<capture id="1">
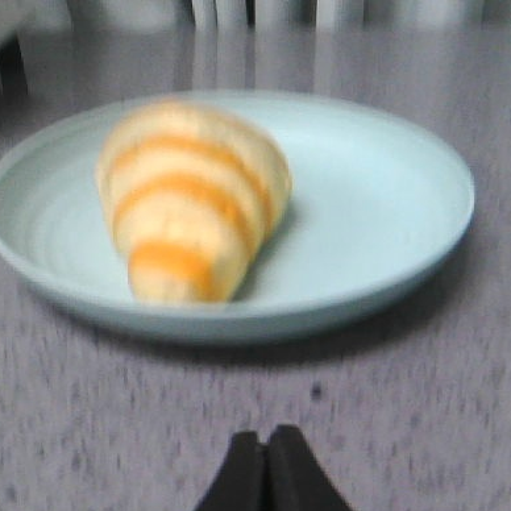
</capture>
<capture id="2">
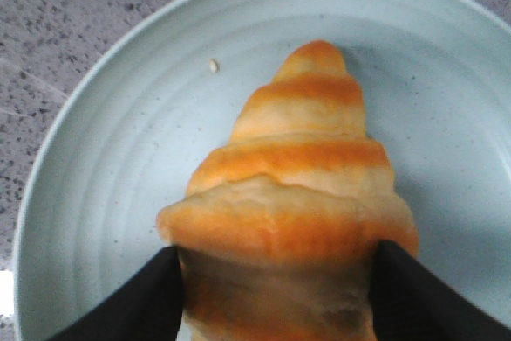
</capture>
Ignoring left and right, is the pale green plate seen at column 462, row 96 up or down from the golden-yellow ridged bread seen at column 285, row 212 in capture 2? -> Up
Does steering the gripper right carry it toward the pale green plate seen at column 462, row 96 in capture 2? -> Yes
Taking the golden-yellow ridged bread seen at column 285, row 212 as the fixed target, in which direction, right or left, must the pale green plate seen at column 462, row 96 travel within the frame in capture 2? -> Left
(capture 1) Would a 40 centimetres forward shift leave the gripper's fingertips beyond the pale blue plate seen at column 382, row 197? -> Yes
